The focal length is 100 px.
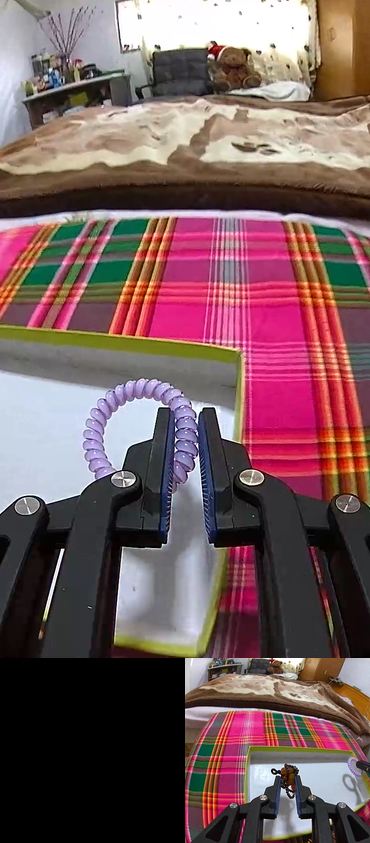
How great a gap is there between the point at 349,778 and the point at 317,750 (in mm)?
124

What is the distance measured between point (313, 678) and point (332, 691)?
611 millimetres

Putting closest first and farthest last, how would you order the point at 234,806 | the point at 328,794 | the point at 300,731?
1. the point at 234,806
2. the point at 328,794
3. the point at 300,731

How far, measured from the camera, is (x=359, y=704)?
98.4cm

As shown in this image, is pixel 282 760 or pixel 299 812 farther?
pixel 282 760

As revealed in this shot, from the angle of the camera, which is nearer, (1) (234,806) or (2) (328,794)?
(1) (234,806)

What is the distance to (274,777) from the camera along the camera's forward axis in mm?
180

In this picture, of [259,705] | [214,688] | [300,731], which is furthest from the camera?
[214,688]

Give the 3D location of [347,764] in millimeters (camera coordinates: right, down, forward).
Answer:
(206, 41, 238)

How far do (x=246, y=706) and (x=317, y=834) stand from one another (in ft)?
1.586

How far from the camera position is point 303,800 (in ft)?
0.235

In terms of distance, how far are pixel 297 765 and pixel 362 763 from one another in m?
0.162

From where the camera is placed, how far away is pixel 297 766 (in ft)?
0.672

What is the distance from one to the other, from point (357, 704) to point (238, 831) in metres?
1.751

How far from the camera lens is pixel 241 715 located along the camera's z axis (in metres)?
0.292

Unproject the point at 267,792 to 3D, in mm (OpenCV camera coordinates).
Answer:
(-10, 38, 85)

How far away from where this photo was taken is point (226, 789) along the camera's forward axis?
146 mm

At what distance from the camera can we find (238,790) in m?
0.150

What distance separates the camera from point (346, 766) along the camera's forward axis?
231 millimetres

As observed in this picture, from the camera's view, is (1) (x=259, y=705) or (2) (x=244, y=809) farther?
(1) (x=259, y=705)

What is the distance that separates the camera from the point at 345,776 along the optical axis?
20.9cm

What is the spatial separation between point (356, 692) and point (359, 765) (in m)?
1.666

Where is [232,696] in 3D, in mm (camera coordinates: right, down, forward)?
(-234, -269, 407)
